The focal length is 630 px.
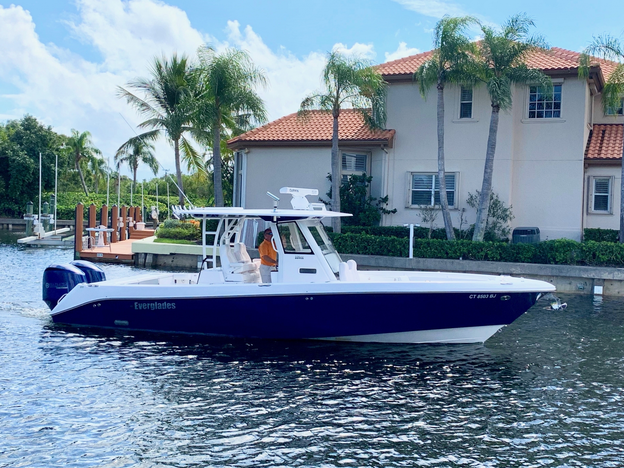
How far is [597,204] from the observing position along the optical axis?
23708 millimetres

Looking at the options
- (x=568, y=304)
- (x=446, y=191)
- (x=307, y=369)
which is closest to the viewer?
(x=307, y=369)

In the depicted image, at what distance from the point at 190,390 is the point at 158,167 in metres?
52.6

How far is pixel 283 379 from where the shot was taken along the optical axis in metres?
9.77

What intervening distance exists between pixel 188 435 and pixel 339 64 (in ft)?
56.3

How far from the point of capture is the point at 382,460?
6979 millimetres

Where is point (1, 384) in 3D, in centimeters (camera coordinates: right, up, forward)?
(-461, -224, 944)

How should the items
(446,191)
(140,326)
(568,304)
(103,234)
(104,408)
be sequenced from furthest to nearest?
(103,234) → (446,191) → (568,304) → (140,326) → (104,408)

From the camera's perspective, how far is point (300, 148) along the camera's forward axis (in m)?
26.2

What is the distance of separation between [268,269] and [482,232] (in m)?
12.4

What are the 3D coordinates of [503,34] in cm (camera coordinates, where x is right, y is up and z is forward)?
(650, 678, 2133)

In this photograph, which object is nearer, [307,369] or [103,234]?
[307,369]

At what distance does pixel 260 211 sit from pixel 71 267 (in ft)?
13.6

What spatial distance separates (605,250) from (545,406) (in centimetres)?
1242

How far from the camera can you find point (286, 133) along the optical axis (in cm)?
2687

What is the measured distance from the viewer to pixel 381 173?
25.3m

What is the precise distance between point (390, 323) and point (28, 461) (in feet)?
20.8

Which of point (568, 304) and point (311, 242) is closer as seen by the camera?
point (311, 242)

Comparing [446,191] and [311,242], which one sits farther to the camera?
[446,191]

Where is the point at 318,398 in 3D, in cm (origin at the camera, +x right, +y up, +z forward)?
(10, -234, 898)

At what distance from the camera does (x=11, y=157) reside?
166 feet

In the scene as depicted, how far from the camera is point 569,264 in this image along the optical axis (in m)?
19.8

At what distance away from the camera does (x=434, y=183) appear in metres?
24.5
